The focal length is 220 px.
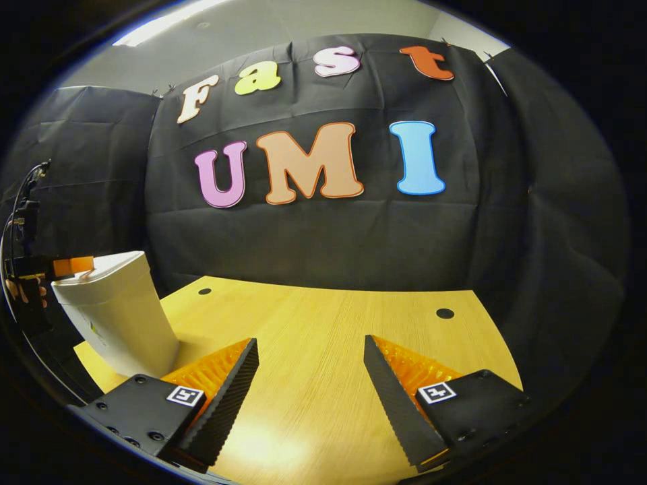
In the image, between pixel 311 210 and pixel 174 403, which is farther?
pixel 311 210

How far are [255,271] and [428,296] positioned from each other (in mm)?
661

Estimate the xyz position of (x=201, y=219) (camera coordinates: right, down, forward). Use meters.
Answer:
(-0.543, -0.133, 0.896)

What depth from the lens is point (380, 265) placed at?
0.743 metres

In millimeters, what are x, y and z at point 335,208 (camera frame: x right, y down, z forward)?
(44, -132, 745)

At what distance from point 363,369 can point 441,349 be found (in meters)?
0.184

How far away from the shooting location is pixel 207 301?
2.169 feet

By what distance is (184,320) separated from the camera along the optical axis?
1.729ft

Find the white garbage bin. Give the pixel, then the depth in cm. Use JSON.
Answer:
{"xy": [118, 323], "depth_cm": 21.4}

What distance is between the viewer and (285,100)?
70.1 centimetres

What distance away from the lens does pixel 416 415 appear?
5.5 cm

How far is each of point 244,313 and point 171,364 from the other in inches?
11.15

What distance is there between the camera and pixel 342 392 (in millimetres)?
301

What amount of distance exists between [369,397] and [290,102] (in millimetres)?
1030

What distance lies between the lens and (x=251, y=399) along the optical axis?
0.909ft

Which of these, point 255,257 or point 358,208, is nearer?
point 358,208

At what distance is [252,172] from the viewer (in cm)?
79.3

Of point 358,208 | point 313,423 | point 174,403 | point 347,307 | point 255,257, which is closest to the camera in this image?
point 174,403

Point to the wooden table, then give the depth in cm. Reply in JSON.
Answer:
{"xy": [324, 337], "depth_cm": 47.1}
